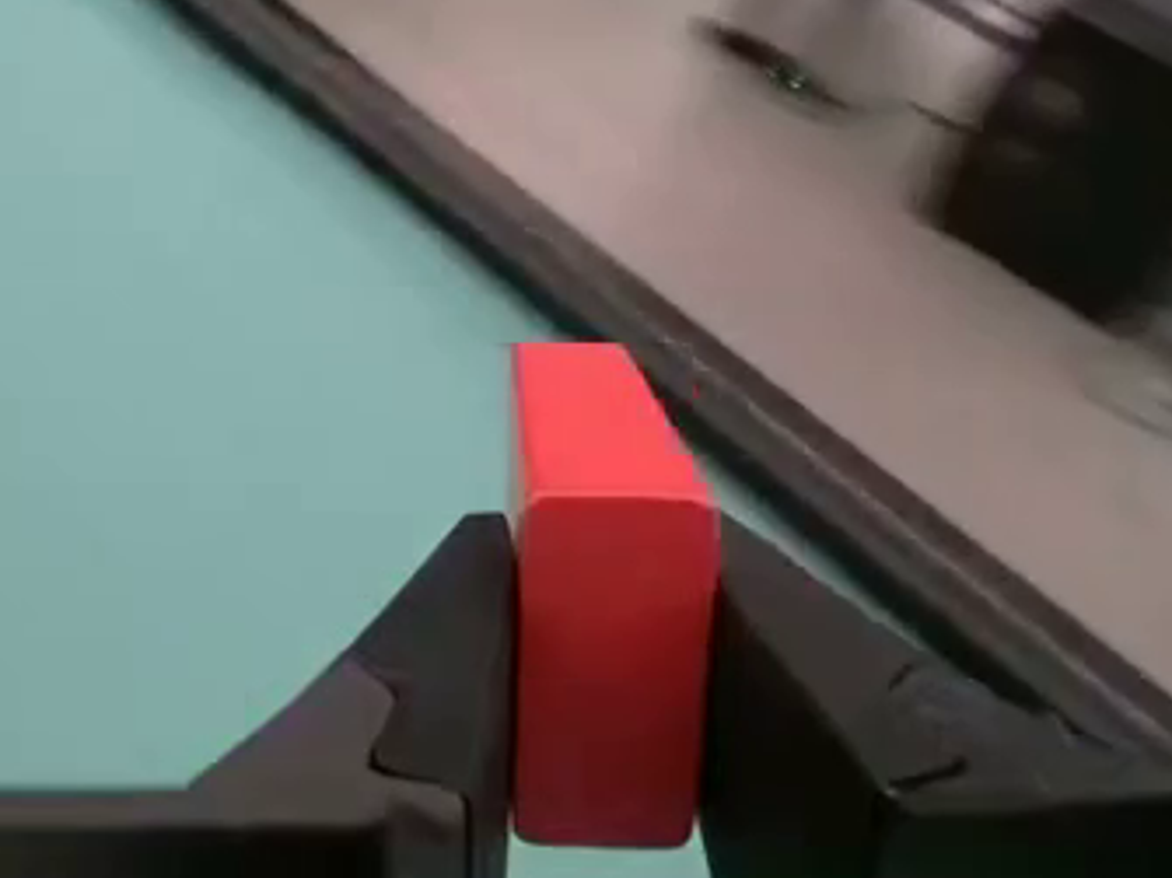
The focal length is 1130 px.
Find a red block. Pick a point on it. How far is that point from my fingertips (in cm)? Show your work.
Where the fingertips would meet: at (583, 554), depth ~ 10.9 cm
Red block: at (613, 498), depth ~ 8.5 cm
Ahead = object depth - fingertip depth = 8.5 - 10.9 = -2.4 cm
Right of the fingertips ~ 0.0 cm
Down from the fingertips ~ -0.8 cm
Total distance = sqrt(ahead**2 + right**2 + down**2) = sqrt((-2.4)**2 + 0.0**2 + (-0.8)**2) = 2.5 cm
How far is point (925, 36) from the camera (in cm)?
282.1
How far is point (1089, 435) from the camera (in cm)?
196.4
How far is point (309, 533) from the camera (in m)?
0.297
